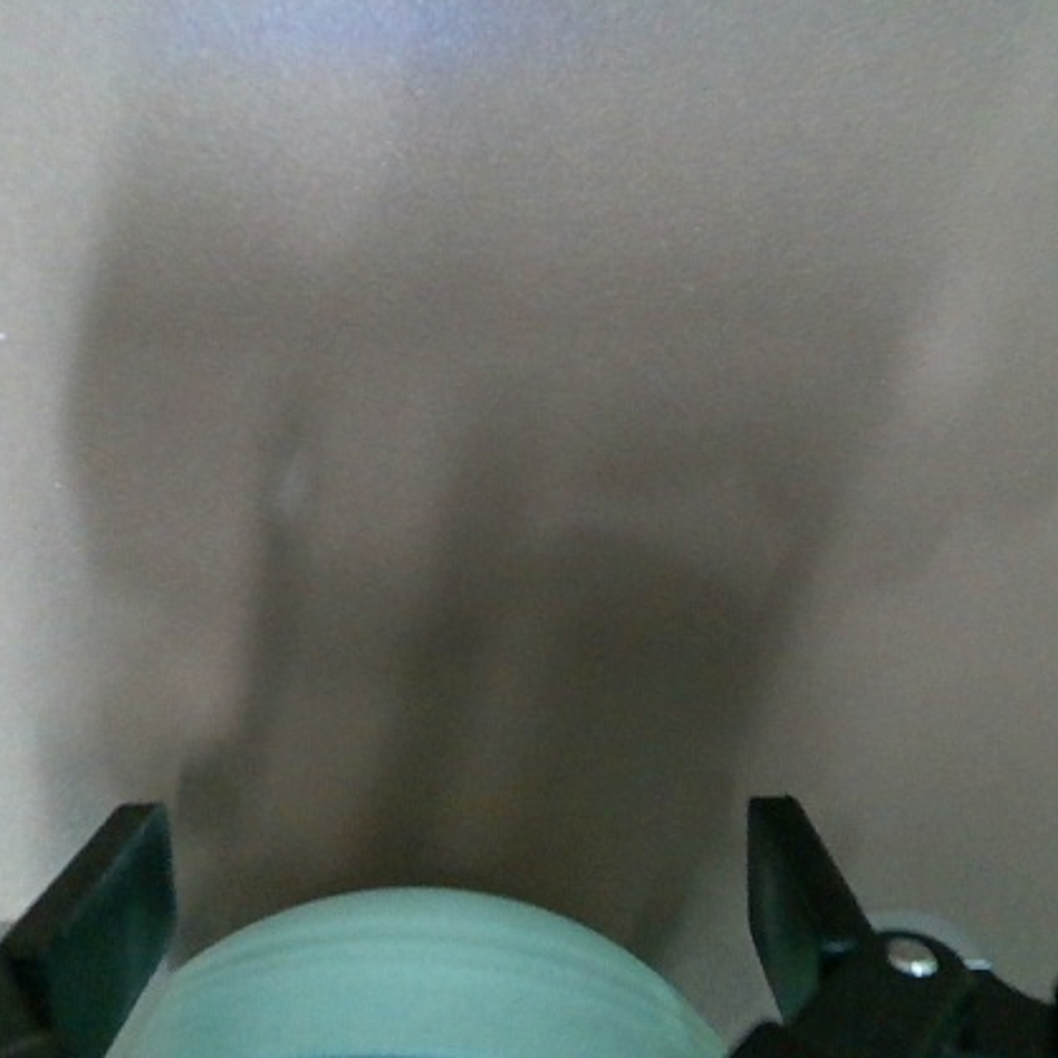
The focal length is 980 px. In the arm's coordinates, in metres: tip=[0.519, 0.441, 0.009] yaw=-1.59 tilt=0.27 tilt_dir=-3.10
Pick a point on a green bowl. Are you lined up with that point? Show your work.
Green bowl: pixel (450, 986)
Going straight down, the gripper lands at: (464, 811)
Error right in the image: about -0.001 m
Error up in the image: about -0.003 m
Image right, in the arm's axes = (cos(yaw), sin(yaw)) = (cos(-1.59), sin(-1.59)) = (-0.019, -1.000)
Image up, in the arm's axes = (-sin(yaw), cos(yaw)) = (1.000, -0.019)
Move = error right * image right + error up * image up = -0.001 * (-0.019, -1.000) + (-0.003) * (1.000, -0.019) = (-0.003, 0.001) m
Target = tip + move = (0.519, 0.441) + (-0.003, 0.001) = (0.516, 0.442) m
Distance to move = sqrt((-0.003)^2 + 0.001^2) = 0.003 m
Lined up (within 0.02 m)? 0.003 < 0.02, so yes
